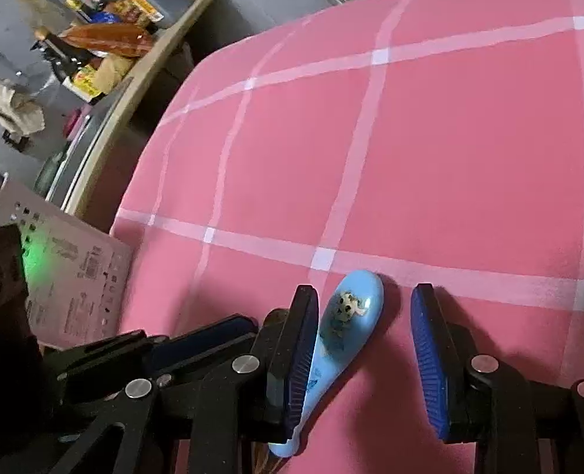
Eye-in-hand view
Query: For my depth test, please say which of the blue spoon at (352, 313) and the spot at (132, 254) is the farther object.
Result: spot at (132, 254)
Query: In terms of depth, which comes first from the camera: the spot at (464, 229) or the spot at (181, 351)?
Result: spot at (464, 229)
Query: 0.2 metres — is the spot at (414, 178) closer than that to the camera?
Result: yes
Query: Could you check which is nearer to the camera, the spot at (311, 79) or the spot at (384, 412)?
Result: spot at (384, 412)
